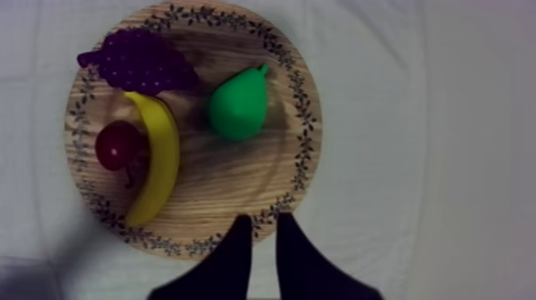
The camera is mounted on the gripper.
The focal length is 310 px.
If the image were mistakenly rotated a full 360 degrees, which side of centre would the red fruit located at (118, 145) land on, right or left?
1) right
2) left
2) left
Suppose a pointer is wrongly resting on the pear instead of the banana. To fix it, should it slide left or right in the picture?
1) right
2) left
2) left
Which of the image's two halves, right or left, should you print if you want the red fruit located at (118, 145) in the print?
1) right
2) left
2) left
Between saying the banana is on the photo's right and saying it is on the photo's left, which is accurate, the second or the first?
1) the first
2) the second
2) the second
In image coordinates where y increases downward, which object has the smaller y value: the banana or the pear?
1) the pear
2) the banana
1) the pear
